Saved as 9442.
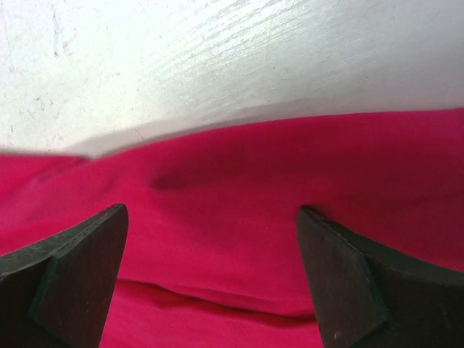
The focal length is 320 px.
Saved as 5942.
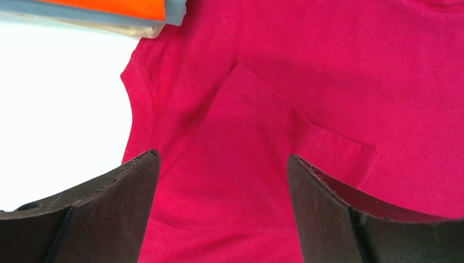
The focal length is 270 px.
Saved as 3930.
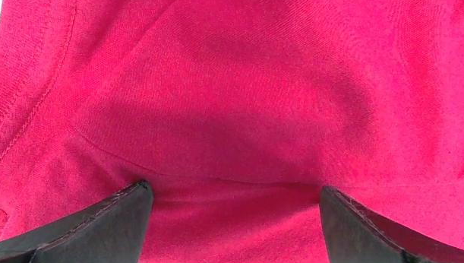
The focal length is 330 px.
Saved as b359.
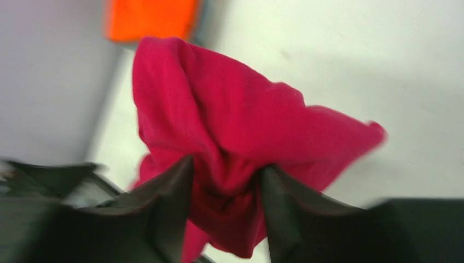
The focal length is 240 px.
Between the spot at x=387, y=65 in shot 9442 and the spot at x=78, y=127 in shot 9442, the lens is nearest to the spot at x=387, y=65 in shot 9442.
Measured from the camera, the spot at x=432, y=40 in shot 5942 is 22.6 cm away.
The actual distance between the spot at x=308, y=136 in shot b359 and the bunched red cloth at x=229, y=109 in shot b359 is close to 4.9 cm.
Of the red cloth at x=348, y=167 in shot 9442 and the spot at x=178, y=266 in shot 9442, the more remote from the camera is the spot at x=178, y=266 in shot 9442.
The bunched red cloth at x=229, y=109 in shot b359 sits 13.2 cm from the camera.
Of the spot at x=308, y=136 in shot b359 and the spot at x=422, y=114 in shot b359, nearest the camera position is the spot at x=308, y=136 in shot b359.
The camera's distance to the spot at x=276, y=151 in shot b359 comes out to 13.2 cm.
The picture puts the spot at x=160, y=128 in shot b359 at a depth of 14.2 cm.
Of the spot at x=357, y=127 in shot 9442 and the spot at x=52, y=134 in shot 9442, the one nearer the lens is the spot at x=357, y=127 in shot 9442.
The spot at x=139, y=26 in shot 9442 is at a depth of 13.0 cm.
